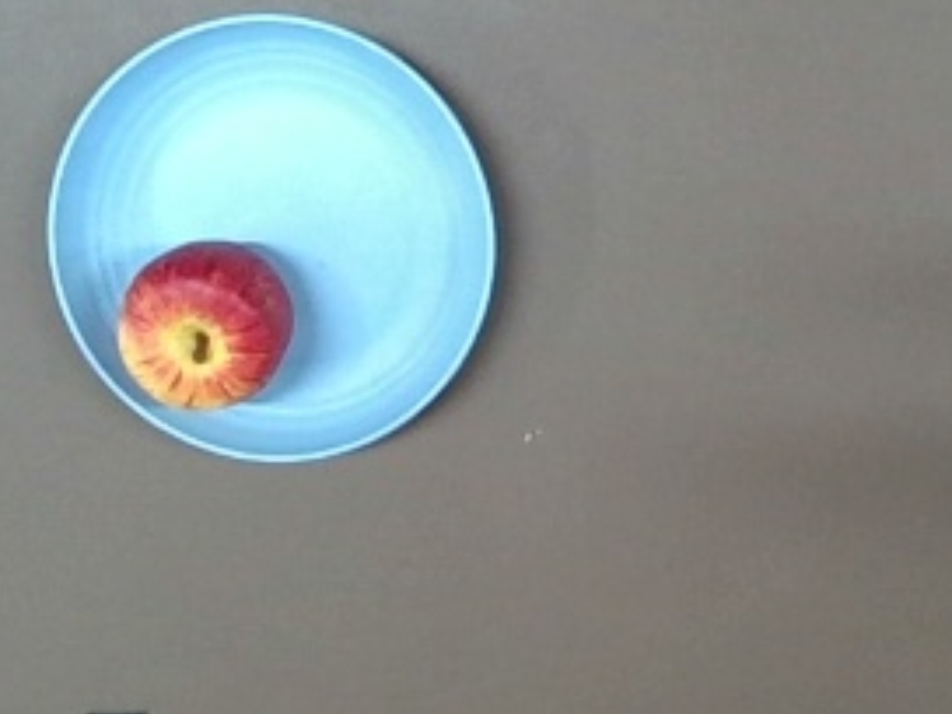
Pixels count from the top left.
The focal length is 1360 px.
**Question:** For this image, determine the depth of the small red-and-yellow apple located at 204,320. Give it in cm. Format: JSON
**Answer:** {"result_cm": 56.7}

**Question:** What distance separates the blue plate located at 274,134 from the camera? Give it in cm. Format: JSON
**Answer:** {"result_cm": 61.1}

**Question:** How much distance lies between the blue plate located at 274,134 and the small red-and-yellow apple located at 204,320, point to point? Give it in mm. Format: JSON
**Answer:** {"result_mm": 95}

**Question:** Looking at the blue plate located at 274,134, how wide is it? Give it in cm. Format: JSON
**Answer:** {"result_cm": 19.8}

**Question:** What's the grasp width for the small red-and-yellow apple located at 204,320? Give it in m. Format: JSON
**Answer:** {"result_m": 0.070}

